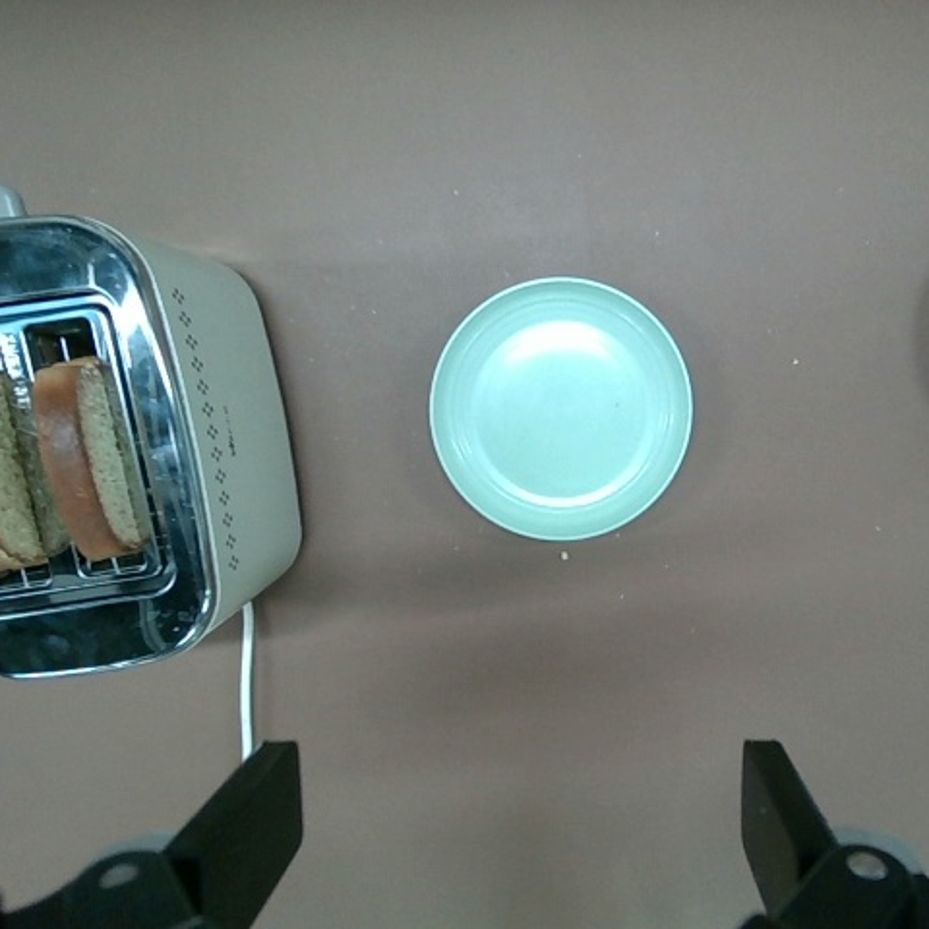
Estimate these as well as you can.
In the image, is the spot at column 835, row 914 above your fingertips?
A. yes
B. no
B.
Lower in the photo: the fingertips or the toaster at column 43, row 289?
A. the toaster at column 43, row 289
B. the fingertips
B.
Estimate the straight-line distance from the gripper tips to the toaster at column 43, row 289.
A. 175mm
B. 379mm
B.
